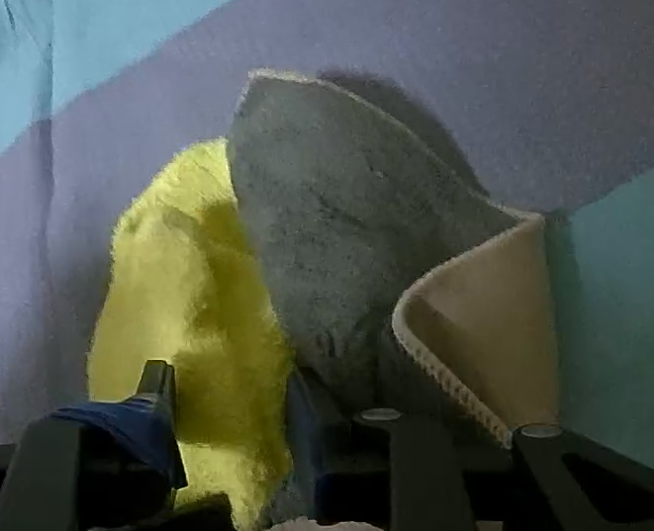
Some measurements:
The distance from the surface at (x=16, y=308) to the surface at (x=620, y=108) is 0.212 meters.
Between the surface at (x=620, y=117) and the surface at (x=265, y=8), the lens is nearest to the surface at (x=620, y=117).
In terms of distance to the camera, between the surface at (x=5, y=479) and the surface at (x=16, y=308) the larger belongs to the surface at (x=16, y=308).
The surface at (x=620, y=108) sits 0.179 meters from the camera.
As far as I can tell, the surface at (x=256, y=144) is 0.181 meters from the camera.
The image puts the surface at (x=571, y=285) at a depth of 0.166 meters.
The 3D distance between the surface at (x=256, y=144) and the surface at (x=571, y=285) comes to 0.084 meters.
